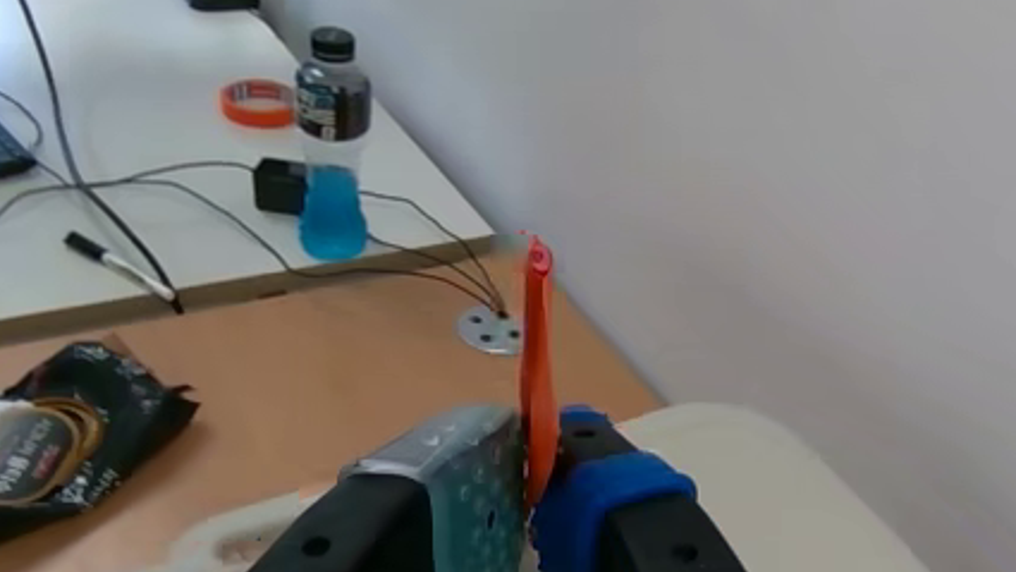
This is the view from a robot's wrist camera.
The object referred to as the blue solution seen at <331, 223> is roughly 93 millimeters long.
